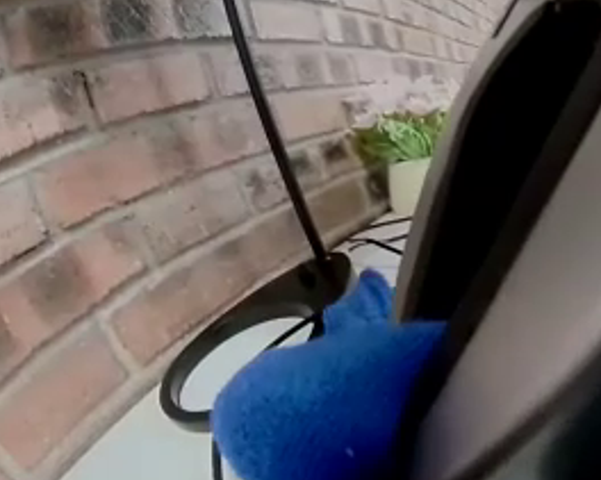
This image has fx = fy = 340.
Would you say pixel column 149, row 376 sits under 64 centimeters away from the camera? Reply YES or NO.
YES
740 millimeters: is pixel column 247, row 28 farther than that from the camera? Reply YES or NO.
NO
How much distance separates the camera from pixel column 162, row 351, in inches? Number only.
12.0
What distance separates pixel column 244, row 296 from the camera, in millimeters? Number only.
369
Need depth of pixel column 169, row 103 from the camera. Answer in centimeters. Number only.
32.8
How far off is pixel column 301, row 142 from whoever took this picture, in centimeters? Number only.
43.8
